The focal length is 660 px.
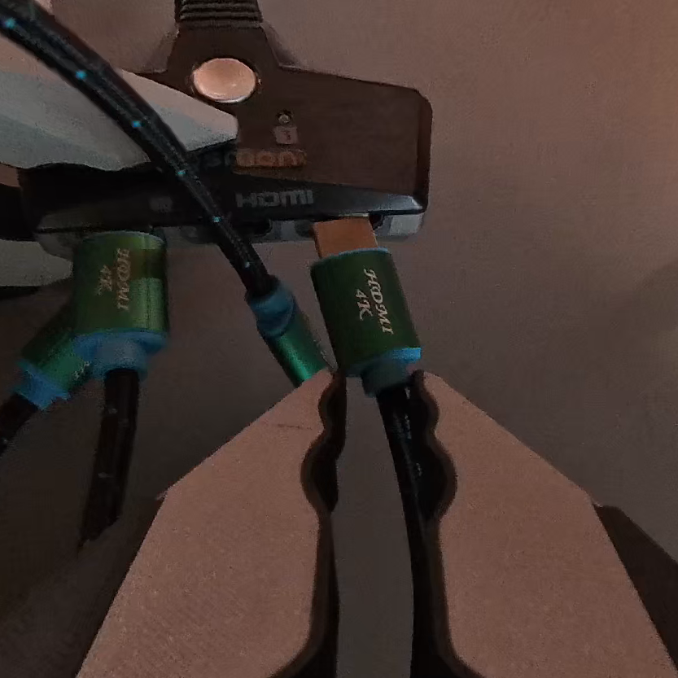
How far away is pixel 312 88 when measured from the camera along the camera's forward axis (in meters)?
0.172

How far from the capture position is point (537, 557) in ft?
0.265

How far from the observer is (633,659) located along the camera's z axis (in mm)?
66

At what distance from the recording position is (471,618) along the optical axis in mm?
72

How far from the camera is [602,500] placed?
19.4cm
